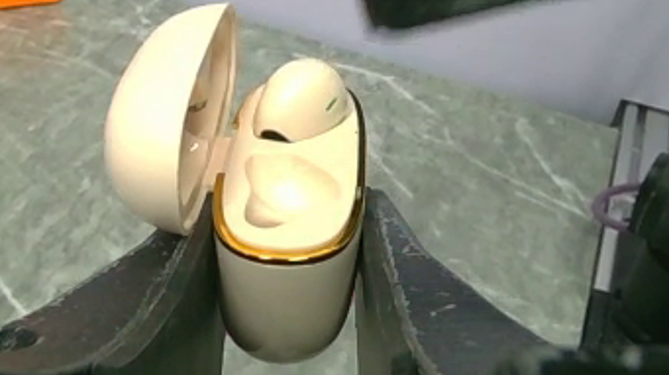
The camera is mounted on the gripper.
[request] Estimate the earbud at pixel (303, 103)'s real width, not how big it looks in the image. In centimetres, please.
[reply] 1.6 centimetres
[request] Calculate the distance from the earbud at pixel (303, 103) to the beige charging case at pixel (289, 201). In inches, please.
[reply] 0.8 inches
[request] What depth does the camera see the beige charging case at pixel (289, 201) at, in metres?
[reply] 0.116 metres
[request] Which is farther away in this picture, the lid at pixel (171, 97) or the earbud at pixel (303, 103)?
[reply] The earbud
